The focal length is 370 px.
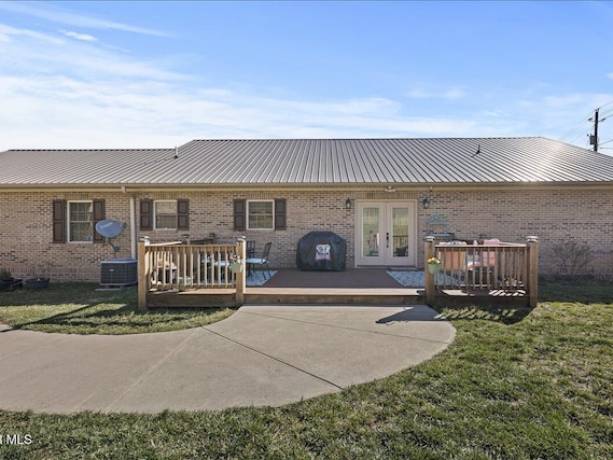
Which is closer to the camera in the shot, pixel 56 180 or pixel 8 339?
pixel 8 339

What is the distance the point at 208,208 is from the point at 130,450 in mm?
9151

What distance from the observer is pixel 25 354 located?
483 centimetres

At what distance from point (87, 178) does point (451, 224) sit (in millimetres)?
11307

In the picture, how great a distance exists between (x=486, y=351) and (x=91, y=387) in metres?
4.47

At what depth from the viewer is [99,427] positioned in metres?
3.12

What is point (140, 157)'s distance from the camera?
14626mm

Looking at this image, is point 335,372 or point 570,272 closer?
point 335,372

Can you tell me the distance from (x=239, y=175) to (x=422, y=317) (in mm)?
7540

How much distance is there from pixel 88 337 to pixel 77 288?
5466 mm

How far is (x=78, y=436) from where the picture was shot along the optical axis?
2979 mm

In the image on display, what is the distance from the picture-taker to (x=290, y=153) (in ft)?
47.4

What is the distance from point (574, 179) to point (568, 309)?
215 inches

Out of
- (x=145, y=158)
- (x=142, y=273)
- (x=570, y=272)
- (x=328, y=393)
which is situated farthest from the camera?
(x=145, y=158)

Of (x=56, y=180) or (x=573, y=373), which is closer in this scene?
(x=573, y=373)

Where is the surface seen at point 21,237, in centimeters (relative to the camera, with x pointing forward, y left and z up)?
(1152, 872, -23)

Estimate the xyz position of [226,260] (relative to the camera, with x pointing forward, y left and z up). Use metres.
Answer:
(7.32, 1.57, -0.60)

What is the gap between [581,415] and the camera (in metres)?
3.02

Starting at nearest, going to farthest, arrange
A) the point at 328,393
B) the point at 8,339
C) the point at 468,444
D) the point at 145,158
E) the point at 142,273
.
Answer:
the point at 468,444, the point at 328,393, the point at 8,339, the point at 142,273, the point at 145,158

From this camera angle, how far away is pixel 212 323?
6061mm

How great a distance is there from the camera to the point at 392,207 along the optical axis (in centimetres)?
1133

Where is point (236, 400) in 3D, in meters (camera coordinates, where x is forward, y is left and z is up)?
(3.49, 0.66, -1.61)

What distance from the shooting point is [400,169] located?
38.8 feet
